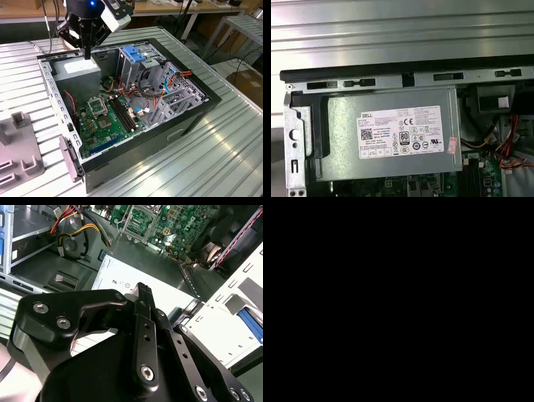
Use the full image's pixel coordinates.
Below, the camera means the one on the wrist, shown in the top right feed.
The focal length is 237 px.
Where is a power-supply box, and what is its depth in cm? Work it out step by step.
Pixel: (391, 134)
Edges: (329, 138), (458, 128)
Size in pixels = sqrt((458 - 329)**2 + (138 - 128)**2) = 129 px
Actual size ~ 11.9 cm
Depth = focal length * actual size / size in pixels = 237 * 11.9 / 129 = 21.9 cm
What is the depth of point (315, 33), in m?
0.380
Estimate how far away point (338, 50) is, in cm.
38.0
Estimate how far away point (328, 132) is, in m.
0.213
